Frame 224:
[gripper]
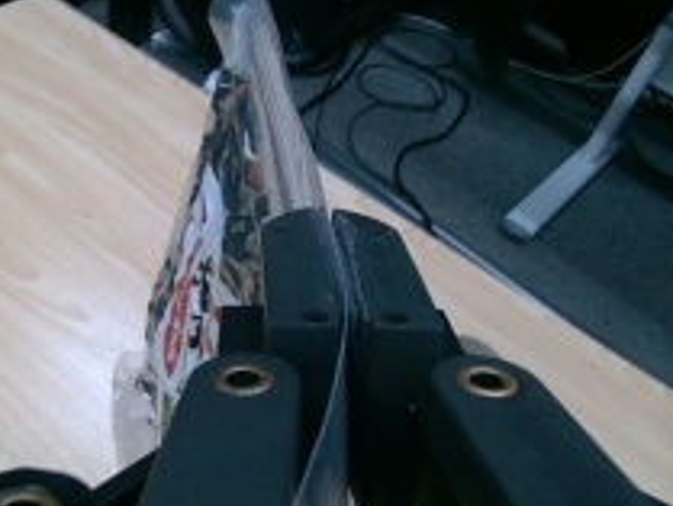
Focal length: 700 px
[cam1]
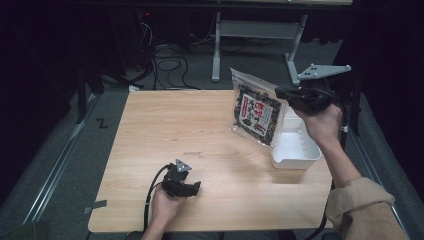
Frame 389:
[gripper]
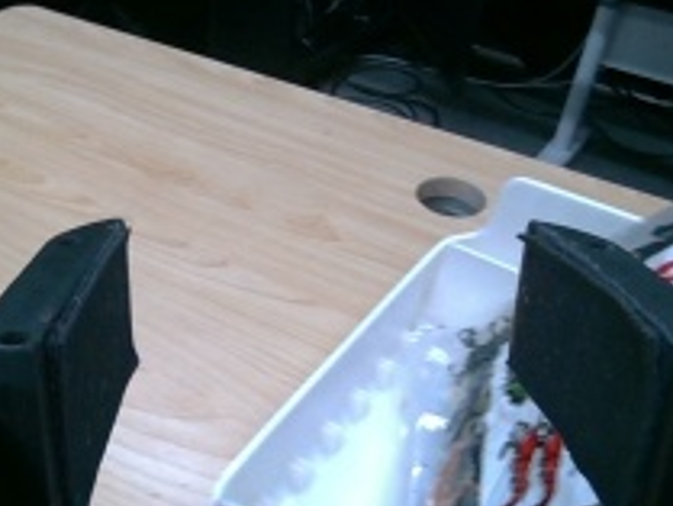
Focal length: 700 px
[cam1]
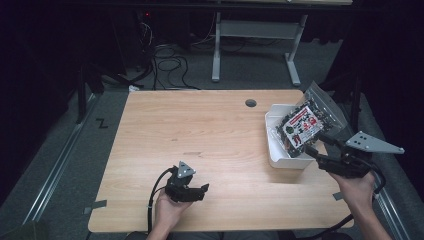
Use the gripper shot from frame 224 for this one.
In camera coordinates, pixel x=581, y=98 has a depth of 1.87 m.
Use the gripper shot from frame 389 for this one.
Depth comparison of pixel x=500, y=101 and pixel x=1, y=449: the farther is pixel x=500, y=101.
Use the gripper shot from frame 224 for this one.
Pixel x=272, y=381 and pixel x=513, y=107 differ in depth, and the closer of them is pixel x=272, y=381.
